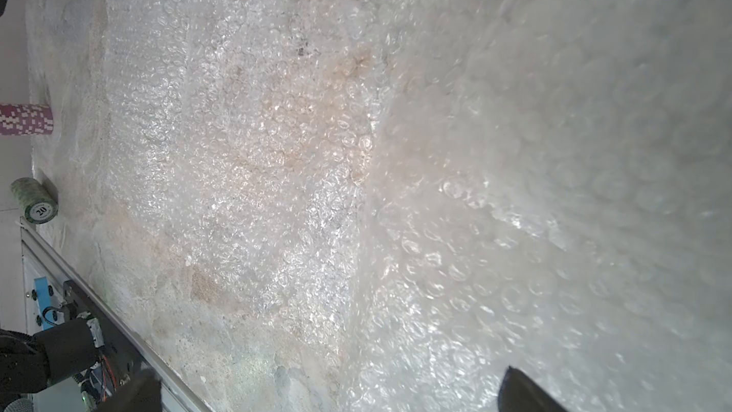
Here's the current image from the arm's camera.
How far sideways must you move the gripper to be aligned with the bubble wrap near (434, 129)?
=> Right: 2.1 inches
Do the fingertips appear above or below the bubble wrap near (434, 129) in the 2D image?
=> Below
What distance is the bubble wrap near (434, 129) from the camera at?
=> Approximately 7.2 inches
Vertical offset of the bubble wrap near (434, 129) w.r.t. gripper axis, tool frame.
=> Up: 1.1 inches
